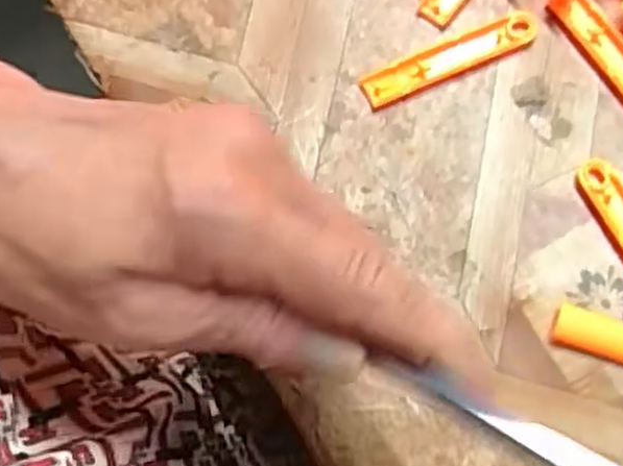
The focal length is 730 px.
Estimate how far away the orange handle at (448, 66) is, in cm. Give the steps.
Opposite edges: (363, 95), (537, 21)
Physical span: about 7.8 cm
Span in pixels = sqrt((537 - 363)^2 + (95 - 21)^2) = 189 px
Depth = focal length * physical span / span in pixels = 730 * 7.8 / 189 = 30.1 cm
